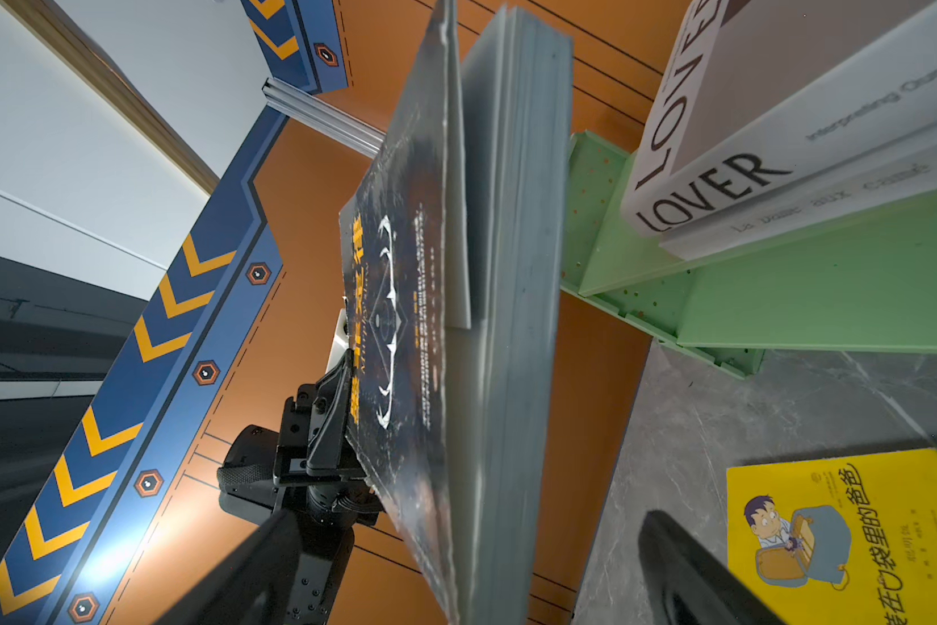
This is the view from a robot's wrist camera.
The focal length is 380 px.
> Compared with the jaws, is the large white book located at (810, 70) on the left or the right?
Right.
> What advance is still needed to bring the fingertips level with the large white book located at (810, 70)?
About 10.4 centimetres along the axis.
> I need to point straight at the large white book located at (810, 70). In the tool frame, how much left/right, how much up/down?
You'd move 13.2 centimetres right and 9.9 centimetres up.
